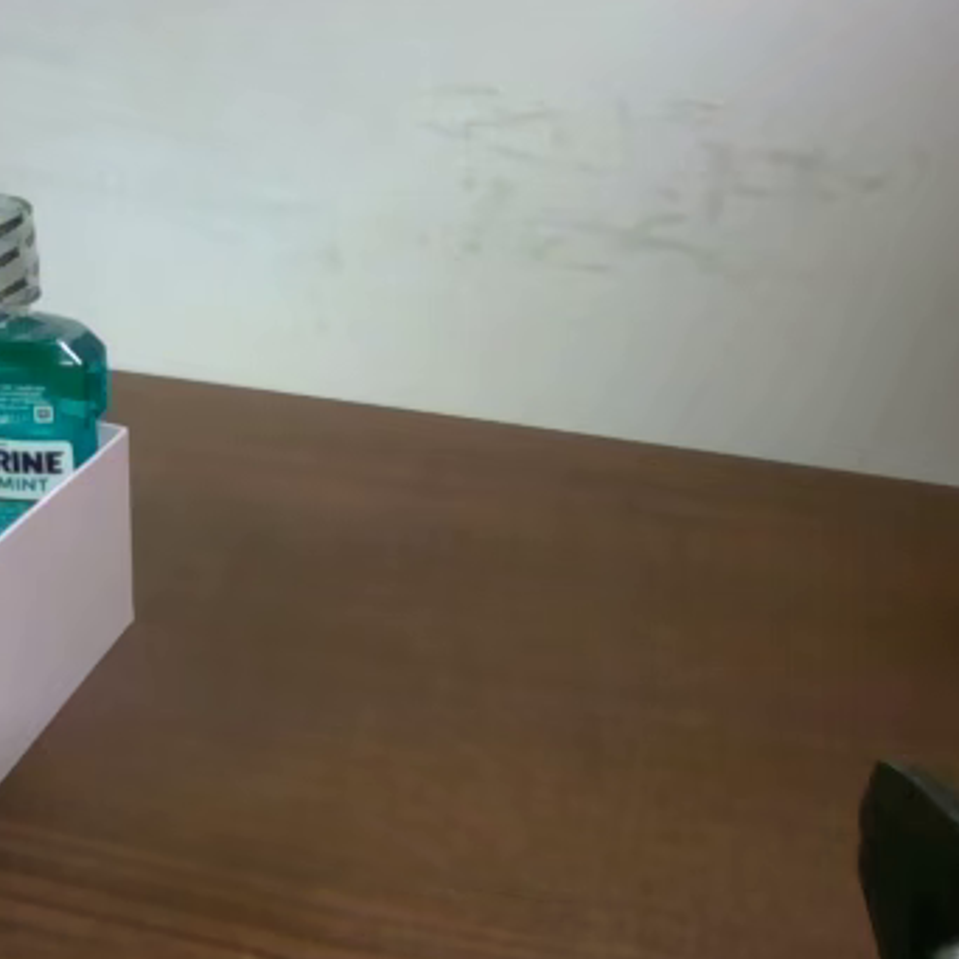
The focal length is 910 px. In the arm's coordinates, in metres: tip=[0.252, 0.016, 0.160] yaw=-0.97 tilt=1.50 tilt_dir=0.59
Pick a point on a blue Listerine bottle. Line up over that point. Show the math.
Blue Listerine bottle: at (1, 368)
Spot straight below the gripper: below the image
Gap right in the image ≈ -0.118 m
Gap up in the image ≈ 0.226 m
Image right, in the arm's axes = (cos(yaw), sin(yaw)) = (cos(-0.97), sin(-0.97)) = (0.565, -0.825)
Image up, in the arm's axes = (-sin(yaw), cos(yaw)) = (0.825, 0.565)
Move = gap right × image right + gap up × image up = -0.118 × (0.565, -0.825) + 0.226 × (0.825, 0.565) = (0.120, 0.225) m
Goal = tip + move = (0.252, 0.016) + (0.120, 0.225) = (0.372, 0.241) m
Distance to move = √(0.120² + 0.225²) = 0.255 m
Lined up already (within 0.02 m)? 0.255 ≥ 0.02, so no
